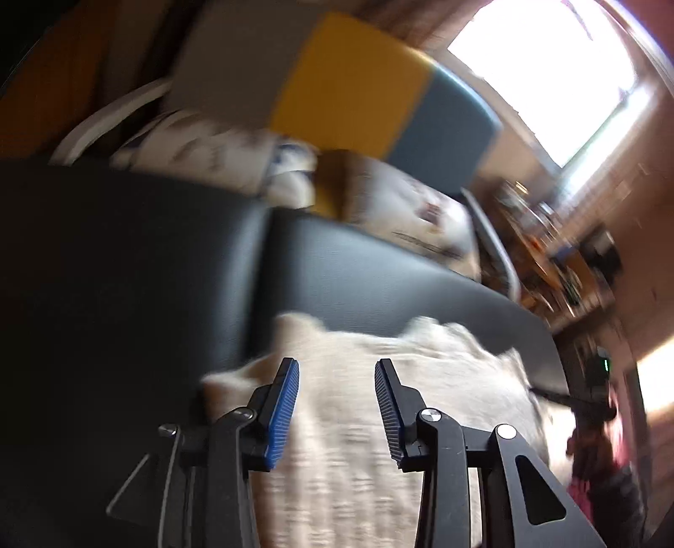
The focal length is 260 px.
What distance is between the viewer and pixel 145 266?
0.19m

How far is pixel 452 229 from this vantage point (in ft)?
2.46

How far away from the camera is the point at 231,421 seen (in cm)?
7.2

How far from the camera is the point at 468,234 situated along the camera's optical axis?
79.3cm

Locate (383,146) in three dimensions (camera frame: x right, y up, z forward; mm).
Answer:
(153, 479, 745)

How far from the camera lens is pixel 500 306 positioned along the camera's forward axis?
0.48 m

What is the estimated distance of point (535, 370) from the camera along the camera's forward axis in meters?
0.43

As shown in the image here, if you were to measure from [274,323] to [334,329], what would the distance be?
0.06 metres

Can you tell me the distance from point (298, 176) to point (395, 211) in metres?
0.28

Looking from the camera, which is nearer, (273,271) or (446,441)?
(446,441)

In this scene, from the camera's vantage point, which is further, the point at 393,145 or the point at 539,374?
the point at 393,145

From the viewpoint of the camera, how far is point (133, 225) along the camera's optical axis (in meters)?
0.20

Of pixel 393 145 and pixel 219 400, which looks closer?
pixel 219 400

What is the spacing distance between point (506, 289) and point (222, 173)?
82.5cm

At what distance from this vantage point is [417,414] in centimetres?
7.8

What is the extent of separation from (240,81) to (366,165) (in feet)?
1.57

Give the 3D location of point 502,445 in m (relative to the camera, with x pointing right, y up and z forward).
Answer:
(0.052, -0.047, 0.058)

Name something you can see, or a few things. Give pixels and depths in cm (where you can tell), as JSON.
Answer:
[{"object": "cluttered shelf", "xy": [548, 253], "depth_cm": 127.6}, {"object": "bright window", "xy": [548, 72]}, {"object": "black leather seat", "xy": [127, 295], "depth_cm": 16.8}, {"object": "cream knitted sweater", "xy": [362, 422], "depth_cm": 17.8}]
